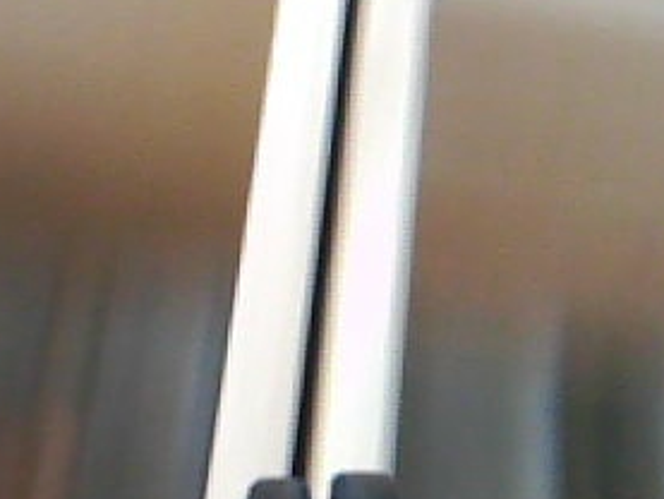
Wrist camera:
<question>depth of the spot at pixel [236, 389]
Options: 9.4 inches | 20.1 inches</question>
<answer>9.4 inches</answer>
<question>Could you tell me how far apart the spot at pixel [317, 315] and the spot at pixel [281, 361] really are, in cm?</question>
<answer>1.4 centimetres</answer>
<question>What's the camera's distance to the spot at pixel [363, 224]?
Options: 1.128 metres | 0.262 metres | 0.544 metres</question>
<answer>0.262 metres</answer>
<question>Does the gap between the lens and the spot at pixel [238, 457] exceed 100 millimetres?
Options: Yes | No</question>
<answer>Yes</answer>
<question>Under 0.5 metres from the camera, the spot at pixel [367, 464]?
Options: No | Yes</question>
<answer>Yes</answer>
